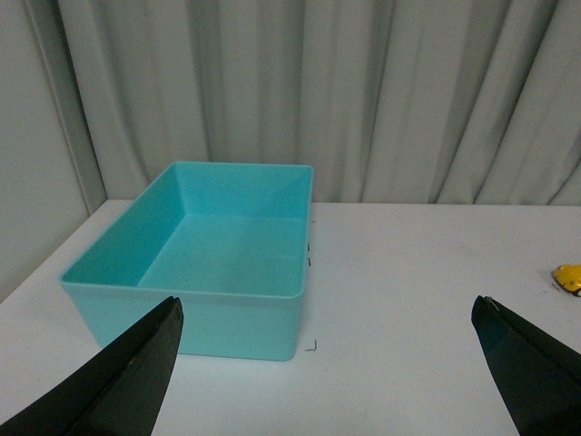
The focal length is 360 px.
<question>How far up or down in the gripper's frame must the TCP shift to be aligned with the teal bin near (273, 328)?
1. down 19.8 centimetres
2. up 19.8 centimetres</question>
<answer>1. down 19.8 centimetres</answer>
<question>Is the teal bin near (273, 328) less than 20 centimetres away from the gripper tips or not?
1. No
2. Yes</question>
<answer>1. No</answer>
